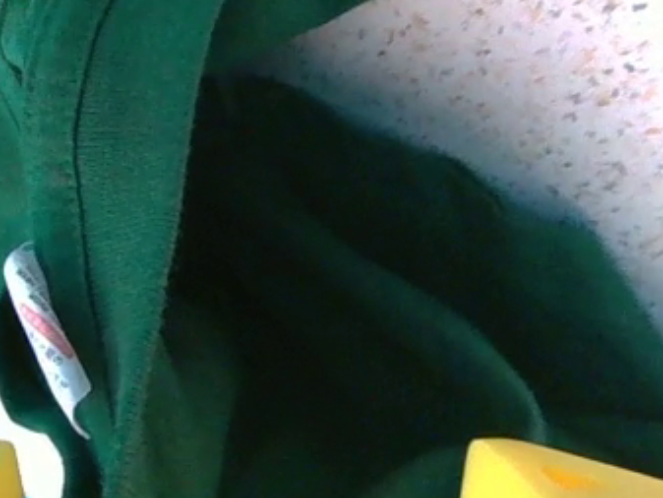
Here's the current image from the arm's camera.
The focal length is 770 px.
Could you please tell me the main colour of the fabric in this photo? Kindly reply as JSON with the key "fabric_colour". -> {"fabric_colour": "green"}
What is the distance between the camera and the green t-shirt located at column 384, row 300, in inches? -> 8.6in
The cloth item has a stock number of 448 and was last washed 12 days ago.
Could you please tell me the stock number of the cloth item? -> The stock number of the cloth item is 448.
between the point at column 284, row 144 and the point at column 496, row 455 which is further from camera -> the point at column 284, row 144
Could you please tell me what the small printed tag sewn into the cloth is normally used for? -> Showing brand, size or care information
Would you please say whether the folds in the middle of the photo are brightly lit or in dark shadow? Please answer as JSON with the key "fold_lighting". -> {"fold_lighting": "dark shadow"}
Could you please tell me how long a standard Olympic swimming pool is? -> A standard Olympic swimming pool is 50 metres long.
